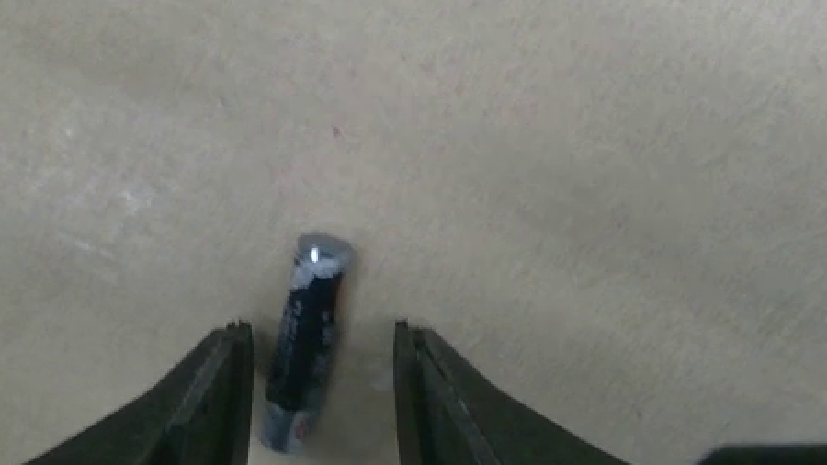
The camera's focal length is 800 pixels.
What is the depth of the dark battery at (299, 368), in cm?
15.7
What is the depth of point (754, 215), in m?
0.141
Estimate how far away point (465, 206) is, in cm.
14.7
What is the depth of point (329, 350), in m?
0.156
